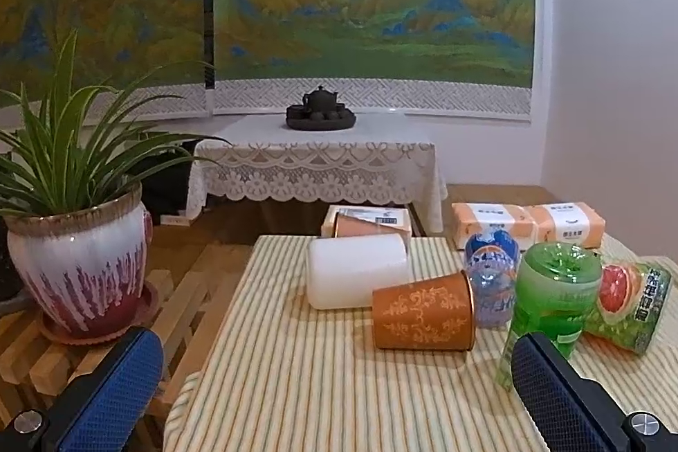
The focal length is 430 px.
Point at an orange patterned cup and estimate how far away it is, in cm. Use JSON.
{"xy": [423, 311], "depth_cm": 34.5}
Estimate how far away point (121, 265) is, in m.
0.372
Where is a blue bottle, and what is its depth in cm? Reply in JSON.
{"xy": [492, 280], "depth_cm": 39.2}
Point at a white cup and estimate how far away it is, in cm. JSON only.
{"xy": [357, 270], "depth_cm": 40.5}
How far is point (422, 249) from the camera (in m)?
0.584
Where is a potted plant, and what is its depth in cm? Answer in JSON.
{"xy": [80, 266], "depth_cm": 33.7}
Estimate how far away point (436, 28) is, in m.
1.760
